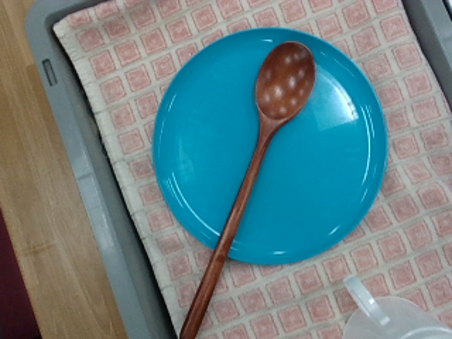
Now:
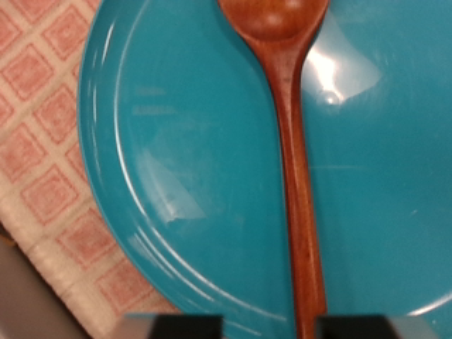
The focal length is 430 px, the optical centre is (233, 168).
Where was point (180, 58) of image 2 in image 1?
[211, 101]
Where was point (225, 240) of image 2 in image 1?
[202, 190]
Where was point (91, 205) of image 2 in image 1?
[148, 152]
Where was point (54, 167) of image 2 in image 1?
[136, 129]
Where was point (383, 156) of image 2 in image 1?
[283, 178]
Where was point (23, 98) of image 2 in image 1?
[132, 90]
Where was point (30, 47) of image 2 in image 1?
[143, 66]
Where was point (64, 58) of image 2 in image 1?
[157, 79]
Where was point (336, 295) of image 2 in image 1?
[241, 229]
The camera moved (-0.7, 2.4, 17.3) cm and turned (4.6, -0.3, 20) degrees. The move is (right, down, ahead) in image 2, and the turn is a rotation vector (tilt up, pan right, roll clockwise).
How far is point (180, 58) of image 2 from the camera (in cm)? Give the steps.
Same point in image 1: (211, 101)
Lens distortion: small
With the camera's turn undone = (211, 101) rotated by (-4.6, 0.3, -20) degrees = (198, 146)
Shift in y = 146 - 58 = 88 px
Pixels from centre = 146 - 168 = -22 px
Depth = (focal length * move down - pixels from centre * move ahead) / shift = (430 * 2.4 - (-22) * 17.3) / 88 = (1032 - (-380.6)) / 88 = 1412.6 / 88 = 16.1 cm
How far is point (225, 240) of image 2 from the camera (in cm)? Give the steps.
Same point in image 1: (202, 190)
Lens distortion: small
With the camera's turn undone = (202, 190) rotated by (-4.6, 0.3, -20) degrees = (219, 233)
Shift in y = 233 - 240 = -7 px, too small to triangulate
Depth by eye ≈ 15.1 cm
